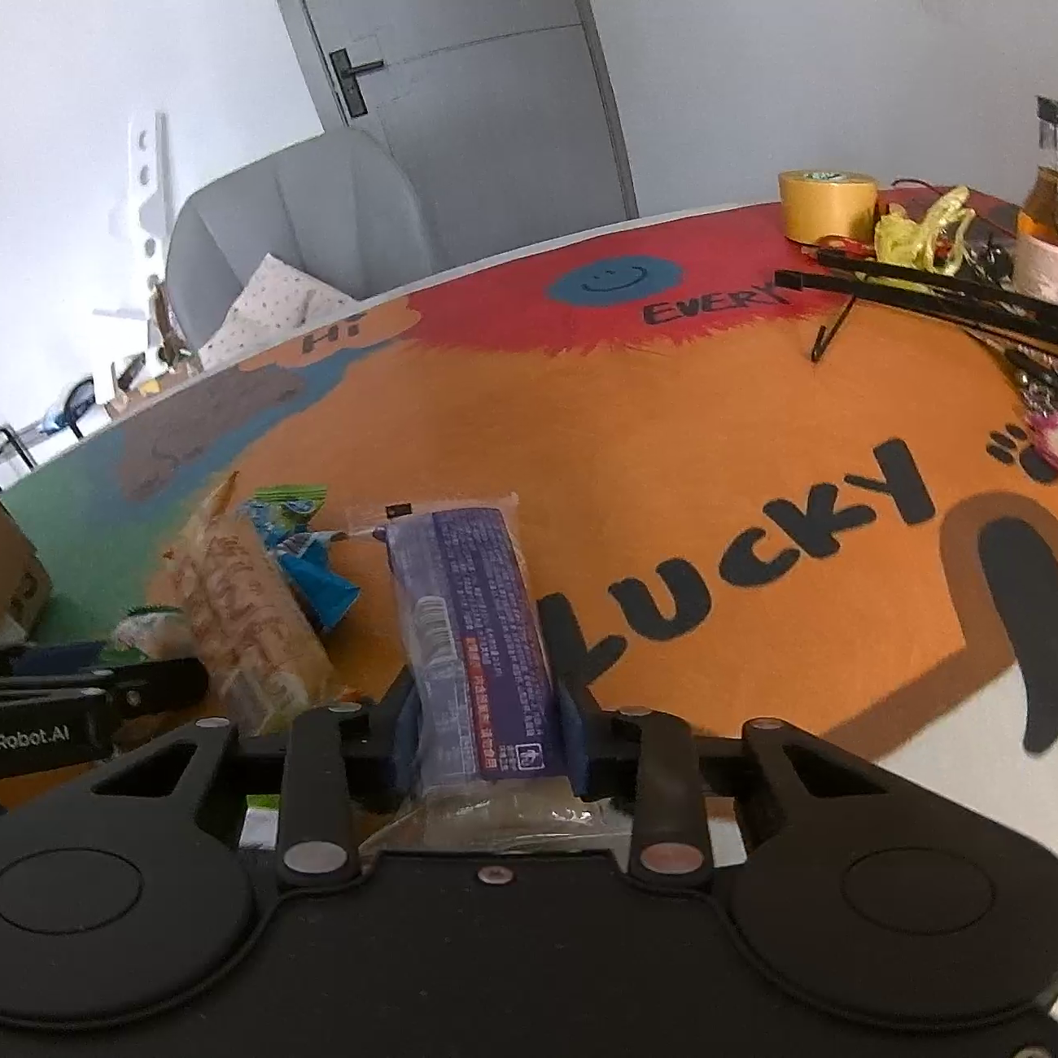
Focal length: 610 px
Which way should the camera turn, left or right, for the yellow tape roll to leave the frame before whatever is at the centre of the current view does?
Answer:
Left.
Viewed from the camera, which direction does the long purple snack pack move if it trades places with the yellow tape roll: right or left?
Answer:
Right.
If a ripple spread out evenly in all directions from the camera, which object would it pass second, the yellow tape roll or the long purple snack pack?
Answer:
The yellow tape roll.
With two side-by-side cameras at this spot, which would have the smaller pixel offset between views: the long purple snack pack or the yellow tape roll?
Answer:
The yellow tape roll.
